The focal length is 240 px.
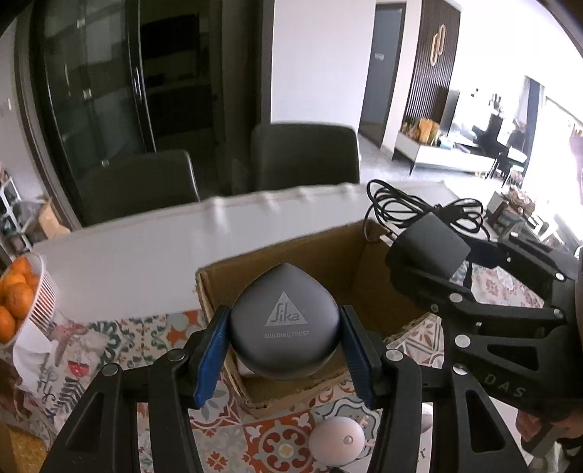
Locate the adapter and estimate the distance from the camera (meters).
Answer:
(429, 250), 0.122 meters

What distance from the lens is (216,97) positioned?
127.4cm

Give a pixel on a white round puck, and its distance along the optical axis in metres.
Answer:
(337, 439), 0.203 metres

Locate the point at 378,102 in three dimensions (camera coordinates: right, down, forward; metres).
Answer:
(1.366, -2.127, 3.120)

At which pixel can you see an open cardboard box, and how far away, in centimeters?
(318, 254), 29.3 centimeters

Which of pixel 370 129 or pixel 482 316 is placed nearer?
pixel 482 316

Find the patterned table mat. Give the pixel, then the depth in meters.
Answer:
(279, 447), 0.215 meters

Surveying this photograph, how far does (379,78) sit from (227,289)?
3946 mm

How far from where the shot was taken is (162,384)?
5.6 centimetres

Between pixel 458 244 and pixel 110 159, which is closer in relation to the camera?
pixel 458 244

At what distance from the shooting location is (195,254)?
1.454 ft

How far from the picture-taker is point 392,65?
277.1 centimetres

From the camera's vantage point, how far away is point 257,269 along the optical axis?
260mm

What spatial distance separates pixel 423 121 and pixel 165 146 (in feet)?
10.143

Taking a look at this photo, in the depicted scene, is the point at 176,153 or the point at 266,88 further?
the point at 266,88

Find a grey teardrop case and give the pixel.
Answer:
(285, 323)

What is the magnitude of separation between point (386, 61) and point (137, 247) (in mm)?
4078

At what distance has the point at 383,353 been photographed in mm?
76

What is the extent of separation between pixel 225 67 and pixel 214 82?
0.124 meters

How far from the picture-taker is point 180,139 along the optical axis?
2694 millimetres

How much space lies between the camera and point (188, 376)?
6.6 centimetres

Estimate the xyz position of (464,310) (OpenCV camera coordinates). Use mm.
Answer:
(79, 32, 83)
